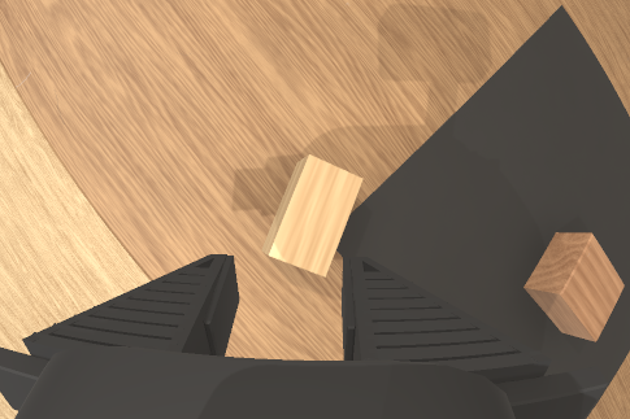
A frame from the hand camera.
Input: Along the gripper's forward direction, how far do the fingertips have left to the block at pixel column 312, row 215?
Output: 10.1 centimetres
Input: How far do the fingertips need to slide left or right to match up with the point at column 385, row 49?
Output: Right by 5.2 centimetres
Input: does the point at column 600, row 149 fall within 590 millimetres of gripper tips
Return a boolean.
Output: True
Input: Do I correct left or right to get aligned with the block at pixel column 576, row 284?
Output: Right
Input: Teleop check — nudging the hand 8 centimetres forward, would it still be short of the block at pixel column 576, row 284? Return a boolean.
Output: True
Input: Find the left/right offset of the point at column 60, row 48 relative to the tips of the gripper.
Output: Left by 16.5 centimetres
